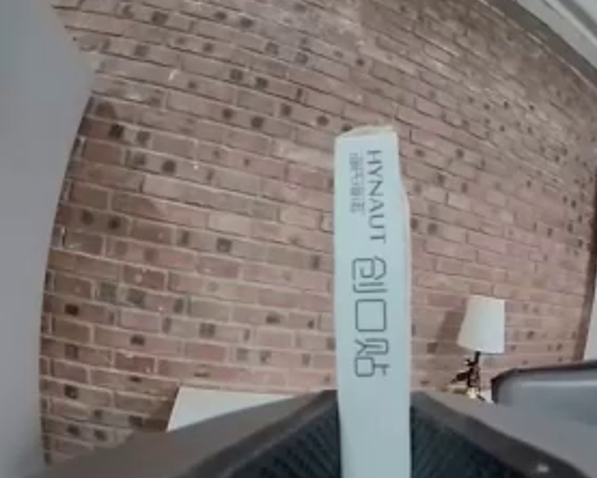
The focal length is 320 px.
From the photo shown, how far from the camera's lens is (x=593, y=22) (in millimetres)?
988

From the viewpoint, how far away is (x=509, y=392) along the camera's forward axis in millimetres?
136

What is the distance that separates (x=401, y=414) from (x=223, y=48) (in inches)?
40.24

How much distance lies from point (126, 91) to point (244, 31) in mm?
375

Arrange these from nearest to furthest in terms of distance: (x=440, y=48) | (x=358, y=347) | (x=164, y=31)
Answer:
1. (x=358, y=347)
2. (x=164, y=31)
3. (x=440, y=48)

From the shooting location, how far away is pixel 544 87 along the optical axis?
115.4cm

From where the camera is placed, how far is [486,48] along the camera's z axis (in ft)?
3.525

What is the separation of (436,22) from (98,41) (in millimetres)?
1136

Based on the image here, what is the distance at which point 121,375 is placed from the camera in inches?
32.57

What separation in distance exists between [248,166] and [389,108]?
1.606ft

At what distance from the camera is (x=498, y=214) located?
1.087 metres

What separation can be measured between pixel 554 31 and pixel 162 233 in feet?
6.602

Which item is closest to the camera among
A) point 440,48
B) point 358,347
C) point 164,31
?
point 358,347

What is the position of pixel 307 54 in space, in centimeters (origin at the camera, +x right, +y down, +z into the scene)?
(0.8, -56.4, 92.6)

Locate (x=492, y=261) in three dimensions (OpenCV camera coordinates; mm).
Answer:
(732, 88, 1084)

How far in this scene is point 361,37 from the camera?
3.152ft

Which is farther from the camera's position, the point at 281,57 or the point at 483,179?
the point at 483,179

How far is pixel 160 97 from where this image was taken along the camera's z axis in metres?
0.845

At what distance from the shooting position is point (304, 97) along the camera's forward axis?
36.53 inches

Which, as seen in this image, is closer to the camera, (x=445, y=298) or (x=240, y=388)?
(x=240, y=388)

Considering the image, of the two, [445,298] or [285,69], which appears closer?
[285,69]

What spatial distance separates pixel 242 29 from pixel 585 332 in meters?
2.034

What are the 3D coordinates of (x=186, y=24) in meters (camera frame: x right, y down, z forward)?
(-0.347, -0.611, 0.850)
